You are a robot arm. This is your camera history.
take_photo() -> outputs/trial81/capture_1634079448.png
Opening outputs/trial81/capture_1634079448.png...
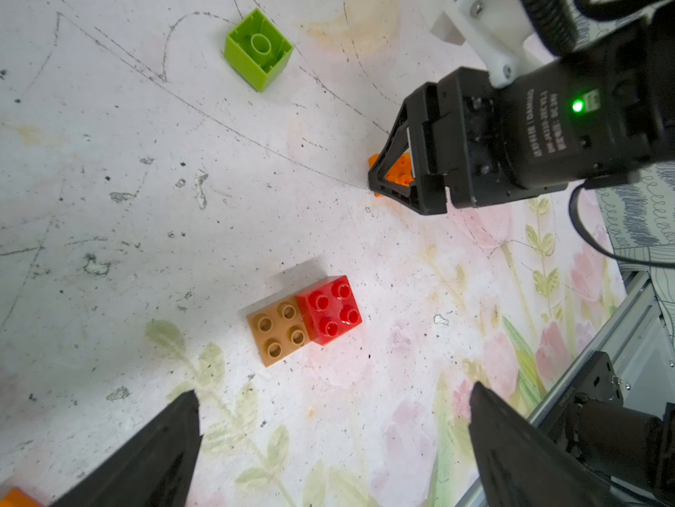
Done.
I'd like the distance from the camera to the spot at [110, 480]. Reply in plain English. Close to 0.062 meters.
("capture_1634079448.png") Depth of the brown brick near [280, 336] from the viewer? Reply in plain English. About 0.182 meters.
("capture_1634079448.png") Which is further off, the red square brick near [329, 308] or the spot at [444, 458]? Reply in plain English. The spot at [444, 458] is the more distant one.
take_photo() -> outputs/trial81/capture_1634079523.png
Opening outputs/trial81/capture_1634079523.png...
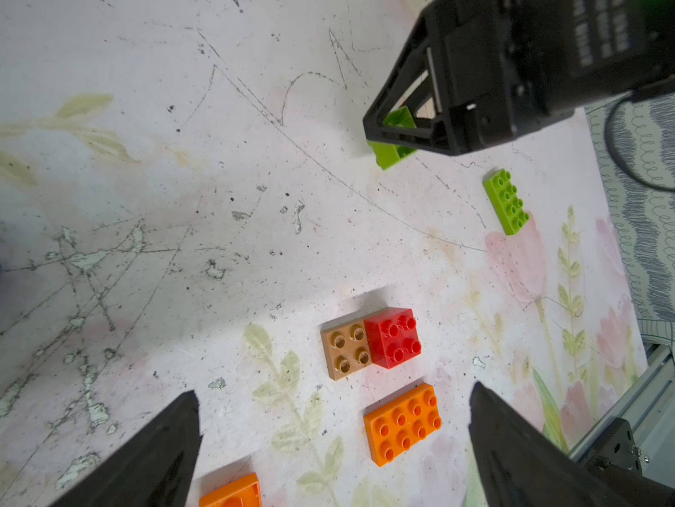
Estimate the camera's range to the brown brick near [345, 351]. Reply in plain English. 0.205 meters or so.
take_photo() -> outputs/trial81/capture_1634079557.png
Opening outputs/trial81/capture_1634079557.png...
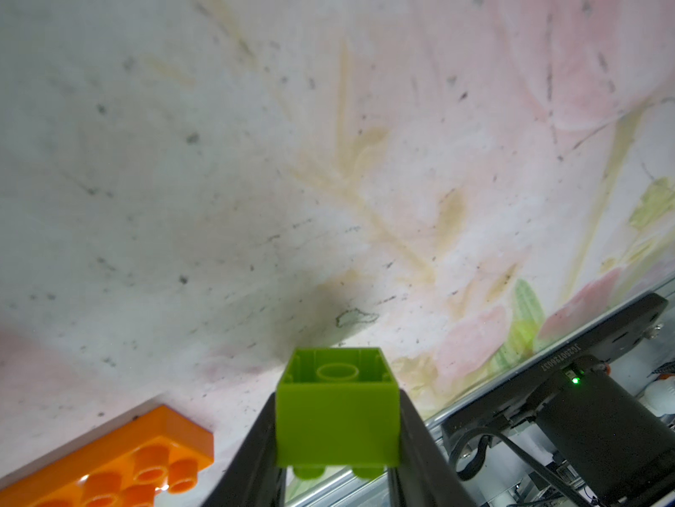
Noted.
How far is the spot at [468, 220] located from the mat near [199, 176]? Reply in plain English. Straight line: 0.086 meters.
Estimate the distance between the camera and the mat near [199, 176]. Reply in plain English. 0.060 meters, roughly.
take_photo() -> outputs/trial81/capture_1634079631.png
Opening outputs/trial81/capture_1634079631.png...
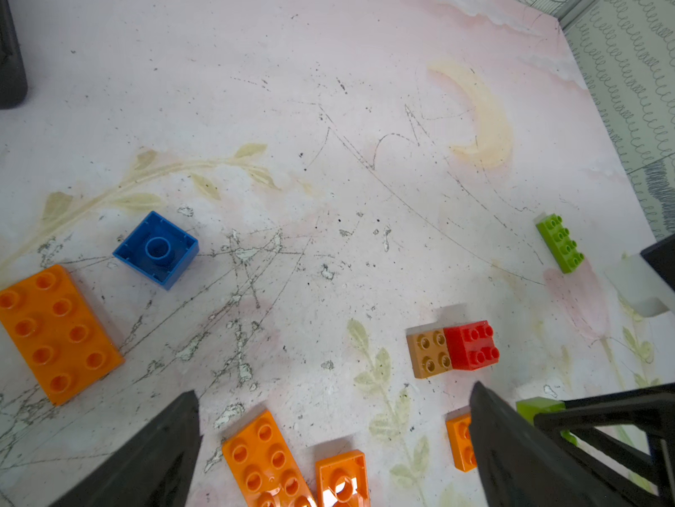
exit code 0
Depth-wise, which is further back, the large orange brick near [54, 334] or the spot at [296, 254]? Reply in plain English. It would be the spot at [296, 254].
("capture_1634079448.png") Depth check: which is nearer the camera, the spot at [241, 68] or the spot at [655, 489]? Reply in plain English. The spot at [241, 68] is the nearer one.
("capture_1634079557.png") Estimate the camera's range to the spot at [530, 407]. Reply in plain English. Looks like 0.213 meters.
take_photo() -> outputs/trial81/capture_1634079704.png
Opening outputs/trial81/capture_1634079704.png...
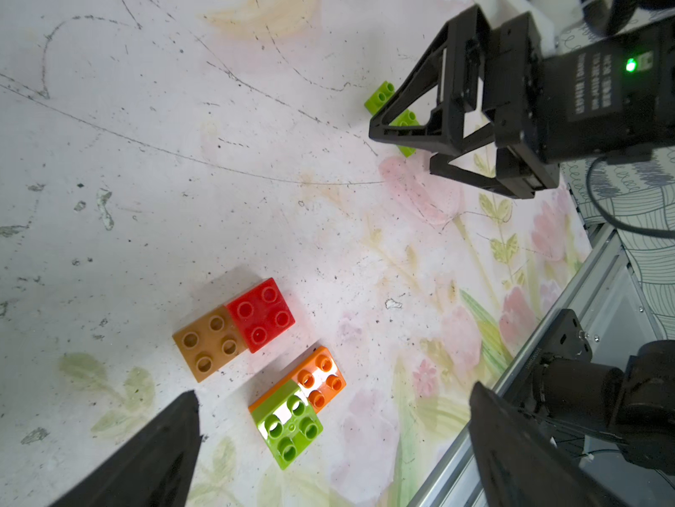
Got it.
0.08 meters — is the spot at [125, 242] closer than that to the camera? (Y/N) N
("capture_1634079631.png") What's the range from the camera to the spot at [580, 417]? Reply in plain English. Roughly 0.180 meters from the viewpoint.
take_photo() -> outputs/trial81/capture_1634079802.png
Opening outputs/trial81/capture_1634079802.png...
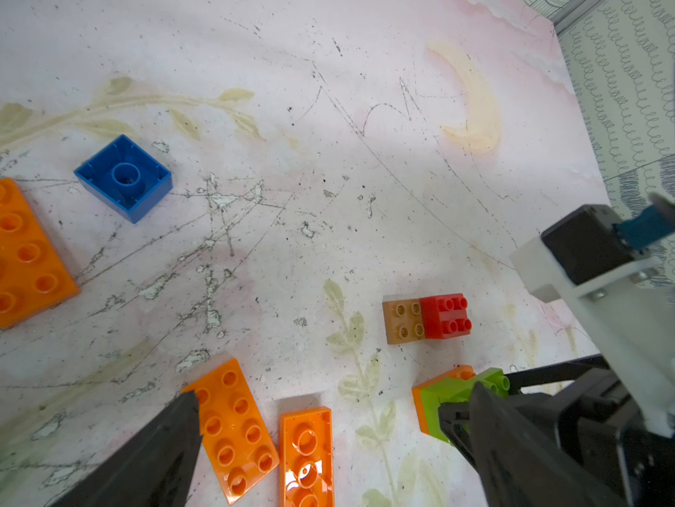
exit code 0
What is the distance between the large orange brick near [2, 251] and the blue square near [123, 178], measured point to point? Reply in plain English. It comes to 0.060 meters.
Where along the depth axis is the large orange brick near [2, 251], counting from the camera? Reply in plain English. Somewhere near 0.133 meters.
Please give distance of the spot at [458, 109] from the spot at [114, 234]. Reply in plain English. About 0.370 meters.
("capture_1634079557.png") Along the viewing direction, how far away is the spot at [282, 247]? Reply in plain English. Its depth is about 0.078 meters.
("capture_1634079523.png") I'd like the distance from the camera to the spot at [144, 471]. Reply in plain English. That's 0.069 meters.
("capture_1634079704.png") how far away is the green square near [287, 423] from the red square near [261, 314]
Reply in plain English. Roughly 0.064 meters.
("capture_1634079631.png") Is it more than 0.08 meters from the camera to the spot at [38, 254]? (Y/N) Y
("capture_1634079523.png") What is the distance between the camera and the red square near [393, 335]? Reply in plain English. It's about 0.196 meters away.
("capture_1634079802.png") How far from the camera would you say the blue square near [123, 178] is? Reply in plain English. Approximately 0.161 meters.
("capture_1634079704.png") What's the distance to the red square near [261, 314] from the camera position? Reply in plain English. I'd say 0.175 meters.
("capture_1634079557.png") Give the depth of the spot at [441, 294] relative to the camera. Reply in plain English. I'd say 0.121 meters.
